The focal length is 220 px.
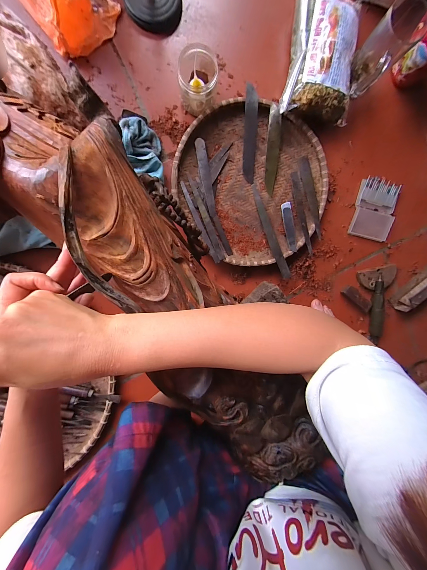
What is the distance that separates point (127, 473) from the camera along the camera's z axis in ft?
0.581

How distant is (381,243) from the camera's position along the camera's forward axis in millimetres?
559

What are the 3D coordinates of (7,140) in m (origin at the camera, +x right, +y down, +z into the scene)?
(-0.191, -0.134, 0.204)

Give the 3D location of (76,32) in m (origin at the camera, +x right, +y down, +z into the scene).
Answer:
(-0.266, -0.490, 0.428)

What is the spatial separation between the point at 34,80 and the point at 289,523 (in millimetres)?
620

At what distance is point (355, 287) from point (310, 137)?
365mm

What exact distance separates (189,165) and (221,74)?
203mm

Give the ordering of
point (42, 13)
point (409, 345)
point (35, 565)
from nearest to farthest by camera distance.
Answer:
1. point (35, 565)
2. point (42, 13)
3. point (409, 345)

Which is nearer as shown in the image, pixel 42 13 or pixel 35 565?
pixel 35 565

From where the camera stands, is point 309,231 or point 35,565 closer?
point 35,565

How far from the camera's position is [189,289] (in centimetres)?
26.0

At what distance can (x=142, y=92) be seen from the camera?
455 millimetres

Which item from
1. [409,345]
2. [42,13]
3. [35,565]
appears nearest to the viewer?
[35,565]

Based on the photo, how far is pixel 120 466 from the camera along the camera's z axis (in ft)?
0.585

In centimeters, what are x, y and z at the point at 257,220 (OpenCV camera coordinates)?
(10.2, -15.0, 51.1)

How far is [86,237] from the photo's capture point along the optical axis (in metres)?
0.227

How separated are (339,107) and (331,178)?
13.2 cm

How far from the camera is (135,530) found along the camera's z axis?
0.167 meters

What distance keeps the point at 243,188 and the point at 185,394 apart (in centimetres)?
43.4

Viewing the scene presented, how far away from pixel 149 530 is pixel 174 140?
0.584 meters

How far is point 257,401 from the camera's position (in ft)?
0.944

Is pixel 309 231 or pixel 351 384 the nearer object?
pixel 351 384

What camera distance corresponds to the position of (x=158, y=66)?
1.486 feet
